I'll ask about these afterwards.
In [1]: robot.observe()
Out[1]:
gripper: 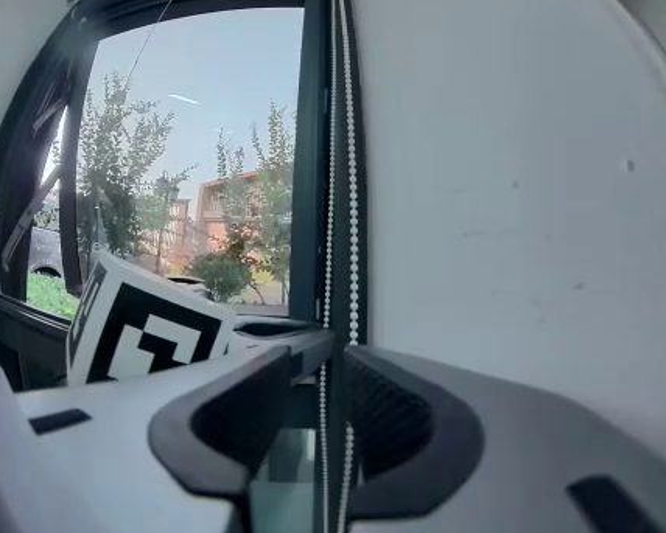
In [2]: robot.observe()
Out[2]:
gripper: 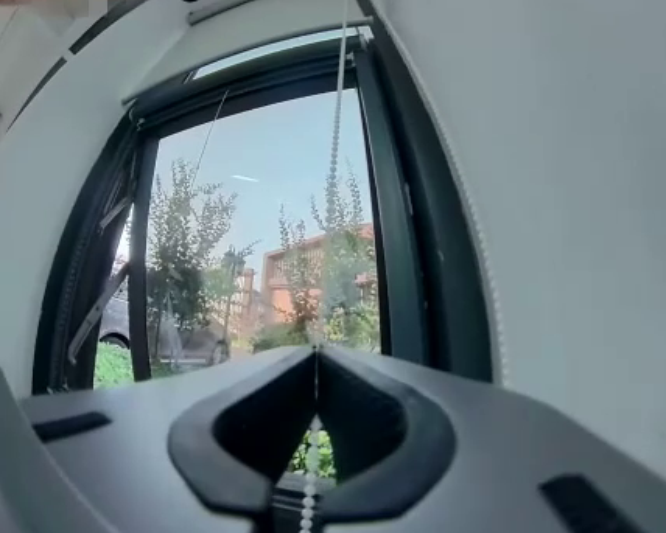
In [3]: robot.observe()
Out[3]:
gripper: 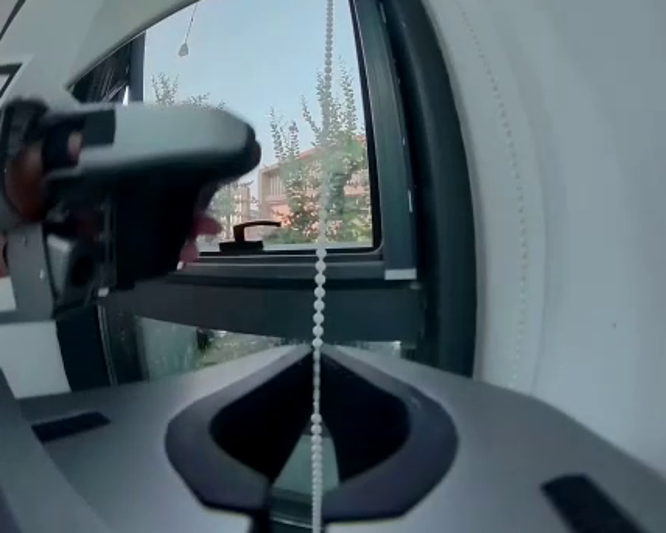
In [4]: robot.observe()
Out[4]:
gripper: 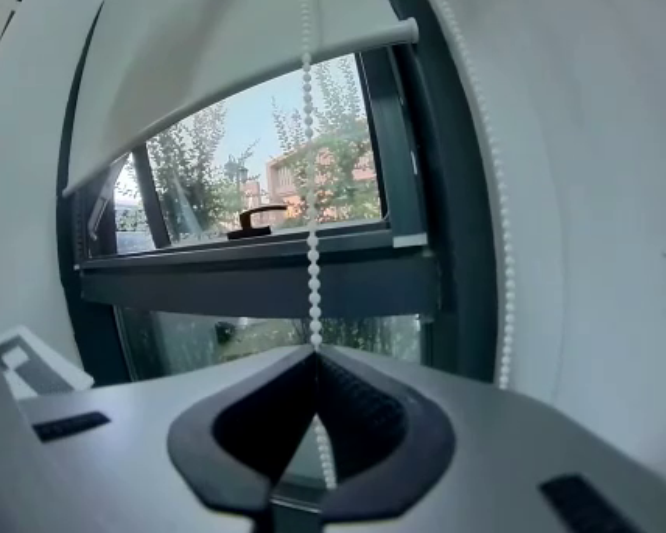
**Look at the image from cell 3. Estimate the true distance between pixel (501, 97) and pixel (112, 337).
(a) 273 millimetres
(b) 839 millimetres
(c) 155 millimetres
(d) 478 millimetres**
b

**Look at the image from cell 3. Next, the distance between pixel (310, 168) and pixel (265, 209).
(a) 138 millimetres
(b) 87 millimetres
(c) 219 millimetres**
a

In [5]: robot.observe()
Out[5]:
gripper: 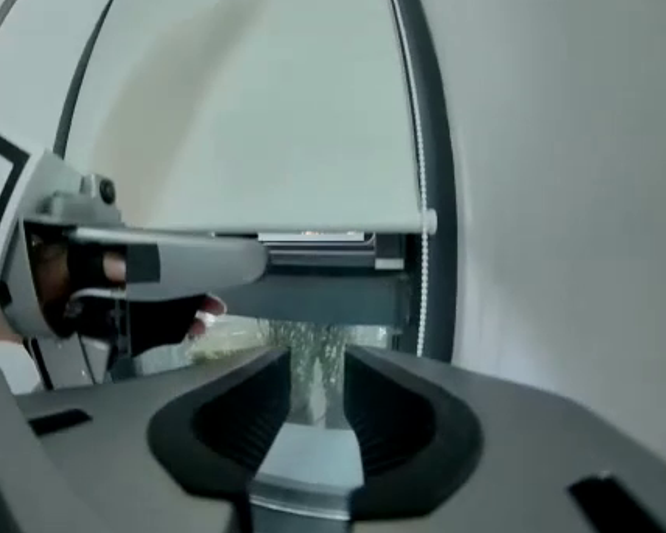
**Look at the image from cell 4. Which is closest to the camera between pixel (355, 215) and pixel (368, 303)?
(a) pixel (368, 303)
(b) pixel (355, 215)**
a

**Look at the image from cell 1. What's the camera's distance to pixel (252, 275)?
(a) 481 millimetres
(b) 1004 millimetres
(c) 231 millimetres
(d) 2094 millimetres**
a

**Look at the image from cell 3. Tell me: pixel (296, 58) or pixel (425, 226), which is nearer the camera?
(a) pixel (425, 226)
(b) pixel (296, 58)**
a

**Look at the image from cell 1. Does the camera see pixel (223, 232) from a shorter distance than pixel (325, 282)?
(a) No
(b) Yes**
a

